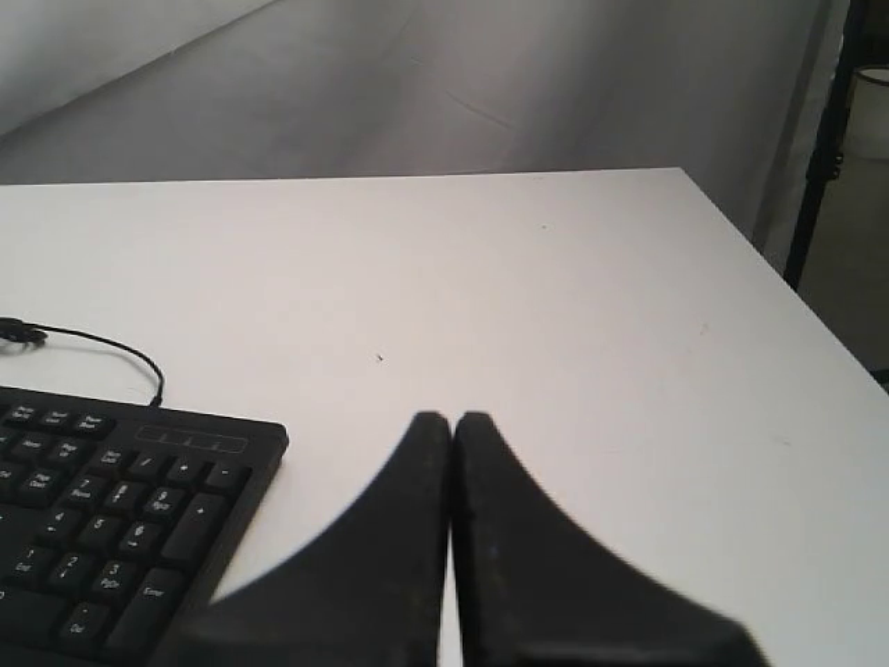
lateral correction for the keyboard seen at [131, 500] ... Left
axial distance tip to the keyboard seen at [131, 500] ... 6.6 inches
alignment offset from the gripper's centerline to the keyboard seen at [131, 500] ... Left: 5.6 inches; down: 4.8 inches
